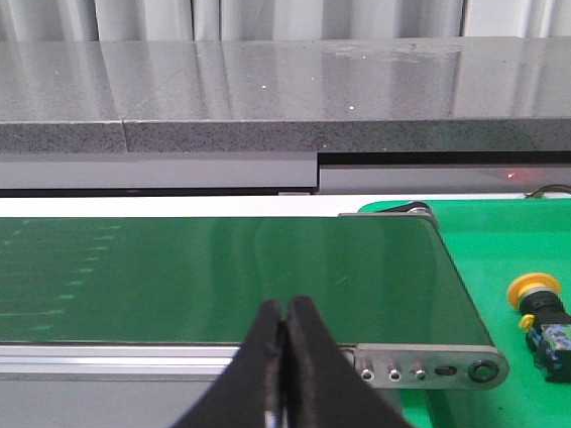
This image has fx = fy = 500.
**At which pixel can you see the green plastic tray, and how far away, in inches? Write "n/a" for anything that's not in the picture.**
column 570, row 233, 20 inches

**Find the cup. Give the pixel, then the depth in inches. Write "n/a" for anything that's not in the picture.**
n/a

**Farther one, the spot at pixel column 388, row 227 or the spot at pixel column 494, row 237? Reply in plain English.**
The spot at pixel column 494, row 237, it's more distant.

